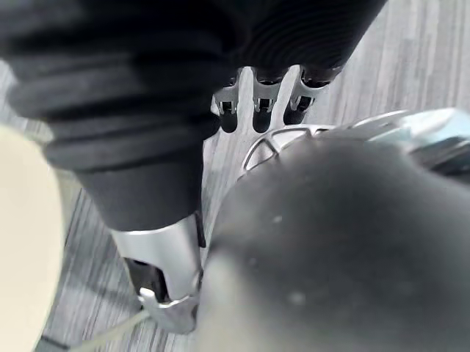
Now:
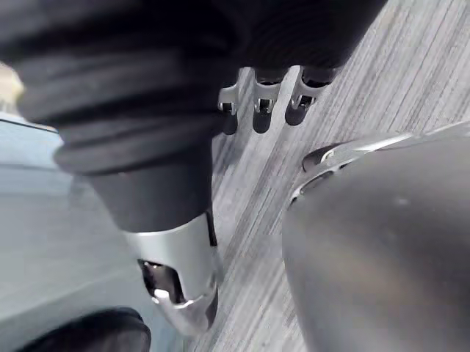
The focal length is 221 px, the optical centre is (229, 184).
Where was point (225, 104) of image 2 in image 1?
on the gripper
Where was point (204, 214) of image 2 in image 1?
on the gripper
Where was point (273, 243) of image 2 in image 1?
out of view
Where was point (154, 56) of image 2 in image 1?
on the gripper
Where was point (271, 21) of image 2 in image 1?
on the gripper
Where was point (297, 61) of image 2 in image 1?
on the gripper
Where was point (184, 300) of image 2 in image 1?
on the gripper
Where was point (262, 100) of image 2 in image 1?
on the gripper
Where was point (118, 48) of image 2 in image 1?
on the gripper
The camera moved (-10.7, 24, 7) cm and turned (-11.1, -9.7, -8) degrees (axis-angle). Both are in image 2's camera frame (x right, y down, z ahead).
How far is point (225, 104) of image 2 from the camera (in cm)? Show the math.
Same point in image 1: it moves with the camera, so can't triangulate
Depth by eye ~ 14.2 cm
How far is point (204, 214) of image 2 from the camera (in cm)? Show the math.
Same point in image 1: it moves with the camera, so can't triangulate
Depth by eye ~ 7.3 cm
